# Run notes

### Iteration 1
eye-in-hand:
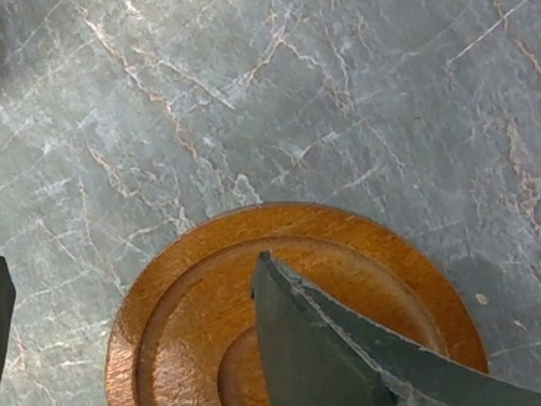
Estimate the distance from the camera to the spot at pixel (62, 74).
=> 7.7 inches or so.
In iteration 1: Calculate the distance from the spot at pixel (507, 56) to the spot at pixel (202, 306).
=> ~4.4 inches

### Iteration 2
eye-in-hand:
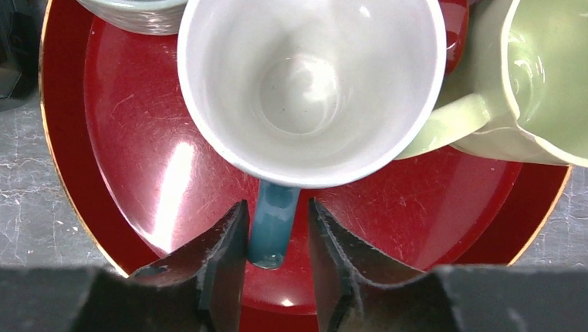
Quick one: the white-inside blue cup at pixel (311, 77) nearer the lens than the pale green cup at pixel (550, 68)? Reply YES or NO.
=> YES
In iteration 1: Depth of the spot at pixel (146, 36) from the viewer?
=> It's roughly 7.6 inches from the lens.

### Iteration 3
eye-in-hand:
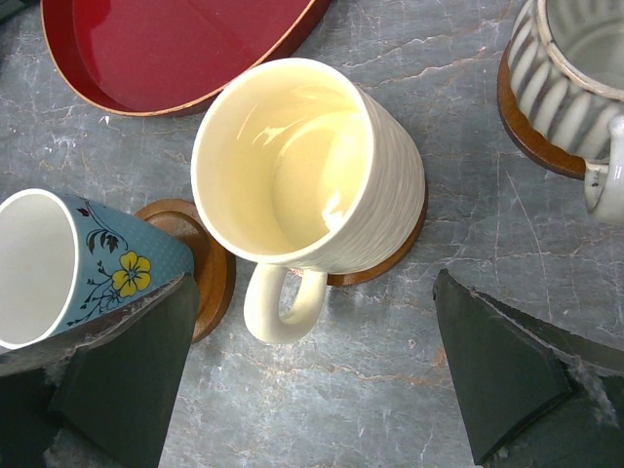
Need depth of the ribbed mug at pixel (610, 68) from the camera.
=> The ribbed mug at pixel (610, 68) sits about 8.3 inches away.
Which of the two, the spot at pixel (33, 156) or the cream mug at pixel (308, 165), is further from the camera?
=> That's the spot at pixel (33, 156).
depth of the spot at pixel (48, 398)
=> That's 2.7 inches.
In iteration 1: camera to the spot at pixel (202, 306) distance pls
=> The spot at pixel (202, 306) sits about 7.5 inches away.
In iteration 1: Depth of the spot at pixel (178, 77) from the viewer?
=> It's roughly 7.6 inches from the lens.
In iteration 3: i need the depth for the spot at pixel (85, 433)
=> Roughly 3.1 inches.
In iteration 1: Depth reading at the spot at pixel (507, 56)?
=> I'd say 7.6 inches.
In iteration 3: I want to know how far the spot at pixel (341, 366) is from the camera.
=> Somewhere near 10.2 inches.
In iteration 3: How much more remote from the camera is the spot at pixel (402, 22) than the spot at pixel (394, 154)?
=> Estimated 3.4 inches.
